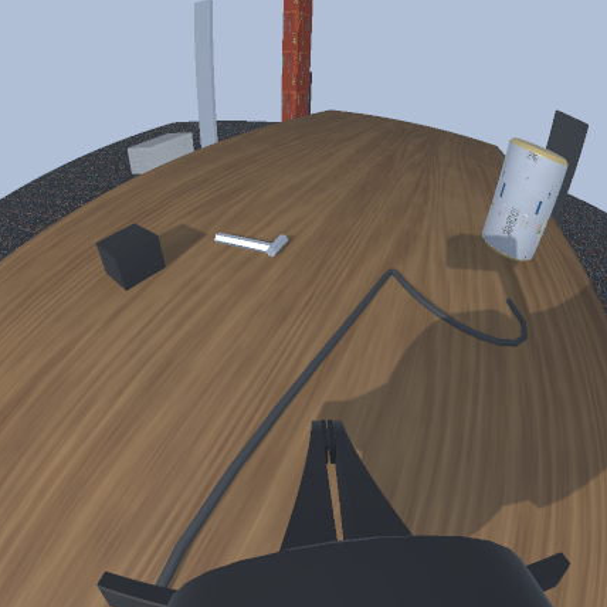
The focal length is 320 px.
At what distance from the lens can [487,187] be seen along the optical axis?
1.615ft

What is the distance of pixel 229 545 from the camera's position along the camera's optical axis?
107 millimetres

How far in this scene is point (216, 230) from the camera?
12.11 inches

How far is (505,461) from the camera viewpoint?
13.5 centimetres

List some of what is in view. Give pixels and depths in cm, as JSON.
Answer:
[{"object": "block", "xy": [131, 255], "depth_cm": 22.4}, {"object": "can", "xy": [524, 199], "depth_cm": 25.4}, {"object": "hex key", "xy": [253, 244], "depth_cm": 27.4}]

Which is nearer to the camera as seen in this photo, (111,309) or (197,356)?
(197,356)

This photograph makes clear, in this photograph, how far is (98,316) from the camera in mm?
209

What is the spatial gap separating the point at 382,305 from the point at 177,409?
15.2 centimetres

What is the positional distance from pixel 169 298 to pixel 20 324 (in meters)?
0.143

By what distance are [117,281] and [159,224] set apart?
0.344ft

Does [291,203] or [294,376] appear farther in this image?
[291,203]

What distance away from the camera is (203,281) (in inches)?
9.57

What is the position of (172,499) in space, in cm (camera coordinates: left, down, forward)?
(6.0, 8.8, 12.0)

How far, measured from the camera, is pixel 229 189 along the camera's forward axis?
15.62 inches

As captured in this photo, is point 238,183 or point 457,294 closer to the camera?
point 457,294

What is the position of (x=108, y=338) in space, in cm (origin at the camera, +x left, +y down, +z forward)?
(13.4, 2.2, 19.4)

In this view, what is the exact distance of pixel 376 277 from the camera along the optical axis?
0.835ft

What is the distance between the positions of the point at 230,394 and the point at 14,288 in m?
0.271
